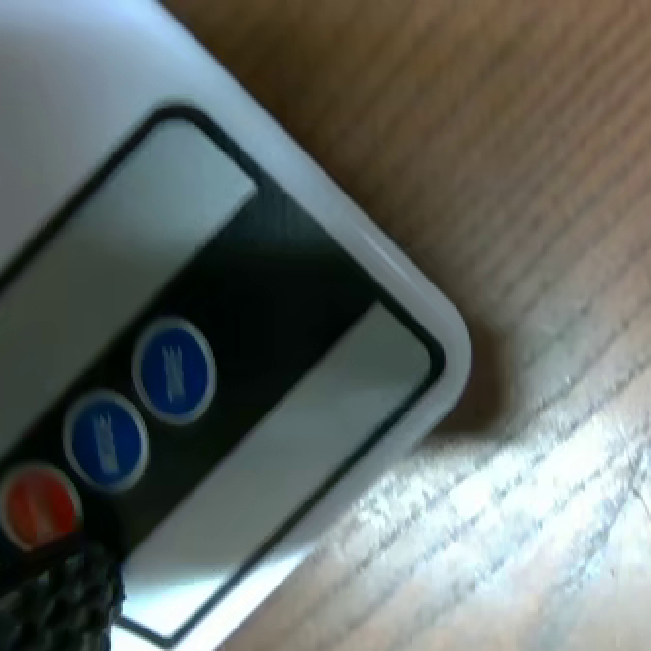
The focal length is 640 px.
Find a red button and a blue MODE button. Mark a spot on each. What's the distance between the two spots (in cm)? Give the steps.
Red button: pixel (36, 497), depth ≈ 9.0 cm
Blue MODE button: pixel (106, 431), depth ≈ 8.9 cm
Difference across the image ≈ 1.4 cm
Depth difference = 9.0 − 8.9 = 0.1 cm
Distance = √(difference across the image² + depth difference²) = √(1.4² + 0.1²) = 1.4 cm
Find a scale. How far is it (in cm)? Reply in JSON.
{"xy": [128, 350], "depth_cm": 8.6}
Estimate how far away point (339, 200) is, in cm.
9.0
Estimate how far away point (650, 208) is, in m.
0.121
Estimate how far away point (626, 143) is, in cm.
11.7
